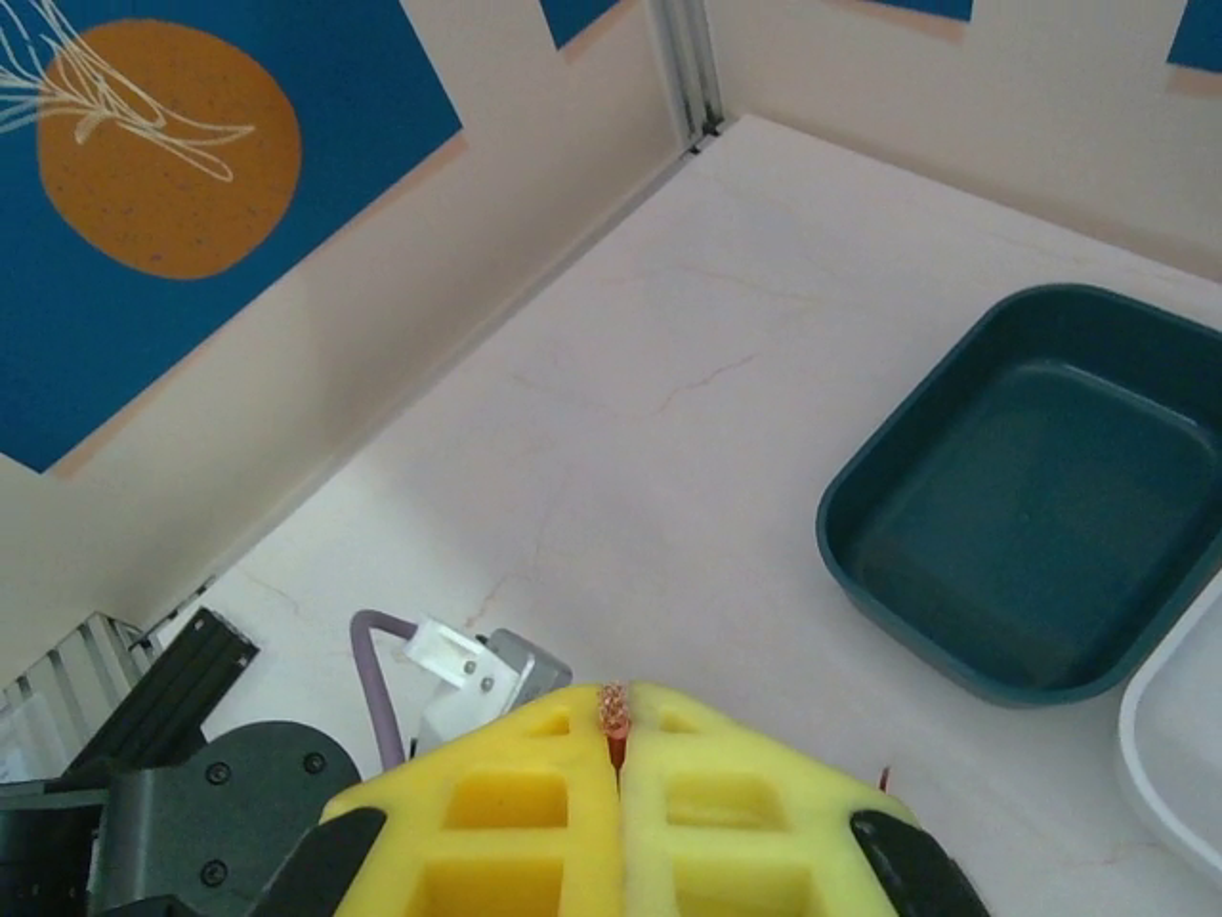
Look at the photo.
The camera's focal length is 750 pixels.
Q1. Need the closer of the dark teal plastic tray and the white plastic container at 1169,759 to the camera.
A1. the white plastic container

